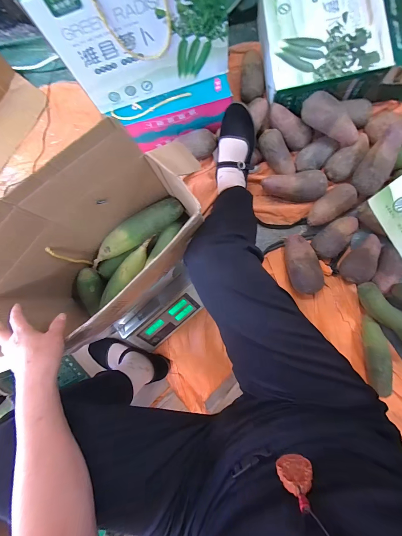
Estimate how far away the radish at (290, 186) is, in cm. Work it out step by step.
Opposite edges: (263, 190), (328, 182)
Physical size ≈ 17.8 cm
Size in pixels = sqrt((328 - 263)^2 + (190 - 182)^2) = 65 px
Focal length ≈ 250 px
Distance = focal length * physical size / size in pixels = 250 * 17.8 / 65 = 68.5 cm
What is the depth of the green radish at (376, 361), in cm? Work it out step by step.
Opposite edges: (372, 318), (380, 397)
Physical size ≈ 20.4 cm
Size in pixels = sqrt((380 - 372)^2 + (397 - 318)^2) = 79 px
Distance = focal length * physical size / size in pixels = 250 * 20.4 / 79 = 64.6 cm
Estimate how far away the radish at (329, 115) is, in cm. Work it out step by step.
Opposite edges: (304, 101), (358, 137)
Physical size ≈ 16.8 cm
Size in pixels = sqrt((358 - 304)^2 + (137 - 101)^2) = 65 px
Distance = focal length * physical size / size in pixels = 250 * 16.8 / 65 = 64.6 cm
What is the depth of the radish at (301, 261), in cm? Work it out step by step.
Opposite edges: (292, 234), (312, 295)
Physical size ≈ 17.1 cm
Size in pixels = sqrt((312 - 292)^2 + (295 - 234)^2) = 64 px
Distance = focal length * physical size / size in pixels = 250 * 17.1 / 64 = 66.8 cm
